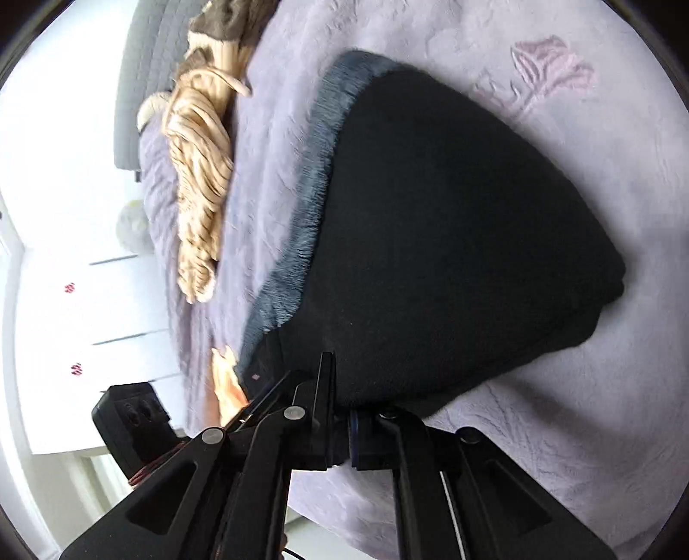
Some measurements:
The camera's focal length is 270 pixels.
Q1. How far is the spot at (x=322, y=291) to the pants located at (x=452, y=241)?
[A] 7.7 cm
[B] 15.1 cm
A1. [B] 15.1 cm

Q2. Not the pixel distance, the real one: how far is the spot at (x=485, y=349) from the spot at (x=300, y=290)?
[A] 21.0 cm
[B] 5.4 cm
[C] 10.6 cm
[D] 41.5 cm
A2. [A] 21.0 cm

Q3. Along the viewing direction, how far away is the pants located at (x=452, y=241)?
[A] 14.5 cm
[B] 7.1 cm
A3. [A] 14.5 cm

